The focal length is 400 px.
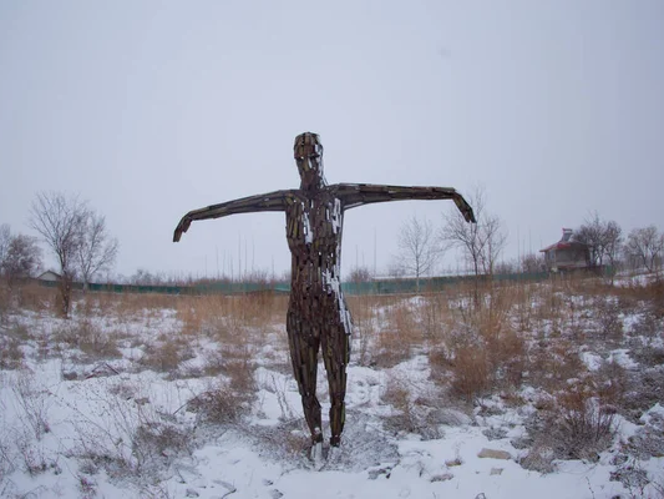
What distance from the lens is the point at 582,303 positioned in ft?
32.2

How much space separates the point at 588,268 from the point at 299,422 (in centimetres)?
1777

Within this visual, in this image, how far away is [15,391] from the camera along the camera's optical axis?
4.29 meters

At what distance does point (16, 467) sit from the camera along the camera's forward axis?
2.87 metres

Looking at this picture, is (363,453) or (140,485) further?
(363,453)

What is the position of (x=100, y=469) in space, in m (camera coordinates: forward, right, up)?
(3.01, -1.73, -1.64)

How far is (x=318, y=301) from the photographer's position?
3.07 metres

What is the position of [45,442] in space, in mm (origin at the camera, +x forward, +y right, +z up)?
(3345, -2392, -1606)

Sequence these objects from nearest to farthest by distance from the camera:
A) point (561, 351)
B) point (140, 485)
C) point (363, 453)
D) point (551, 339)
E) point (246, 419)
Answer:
point (140, 485)
point (363, 453)
point (246, 419)
point (561, 351)
point (551, 339)

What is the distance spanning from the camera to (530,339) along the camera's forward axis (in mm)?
7069

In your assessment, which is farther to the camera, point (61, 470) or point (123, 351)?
point (123, 351)

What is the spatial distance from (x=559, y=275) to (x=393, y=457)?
38.7 ft

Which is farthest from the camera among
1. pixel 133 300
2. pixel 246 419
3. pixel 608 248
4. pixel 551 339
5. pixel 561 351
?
pixel 608 248

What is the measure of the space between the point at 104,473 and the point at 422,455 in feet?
7.89

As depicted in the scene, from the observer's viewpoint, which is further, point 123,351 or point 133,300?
point 133,300

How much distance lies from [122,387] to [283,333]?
155 inches

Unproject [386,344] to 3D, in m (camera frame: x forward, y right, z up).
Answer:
(6.95, 0.94, -1.63)

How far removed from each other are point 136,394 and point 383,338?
165 inches

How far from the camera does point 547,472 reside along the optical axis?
281 cm

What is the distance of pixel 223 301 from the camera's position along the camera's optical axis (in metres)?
10.7

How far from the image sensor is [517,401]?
4.31 m

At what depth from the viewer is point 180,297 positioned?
1352cm

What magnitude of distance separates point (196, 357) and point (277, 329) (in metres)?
2.37
